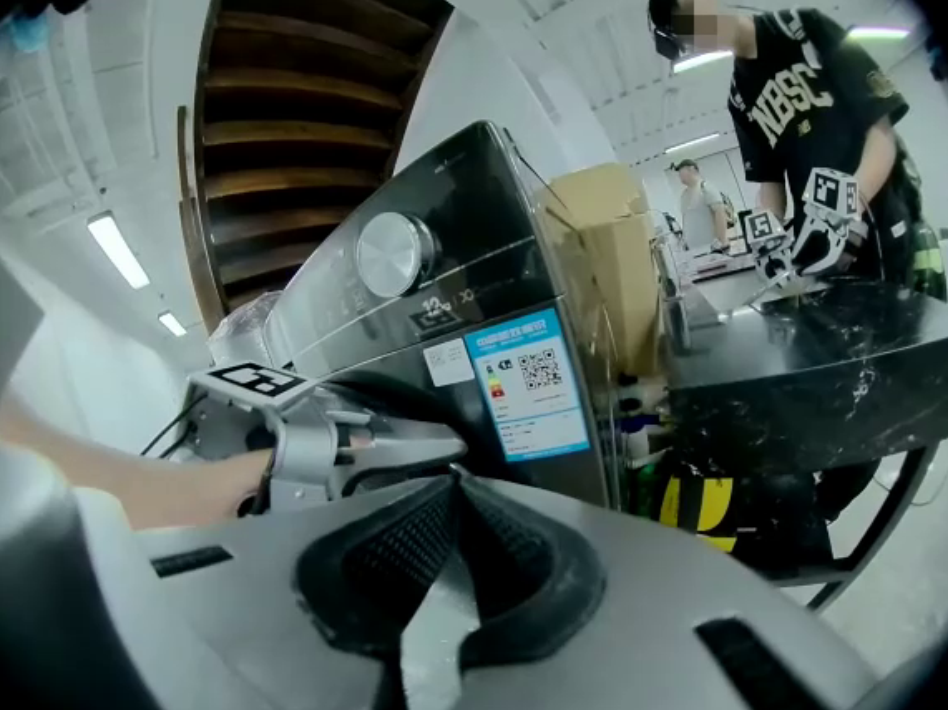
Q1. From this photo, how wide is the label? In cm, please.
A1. 6.6 centimeters, roughly.

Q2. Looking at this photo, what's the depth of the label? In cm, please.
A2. About 17.1 centimeters from the camera.

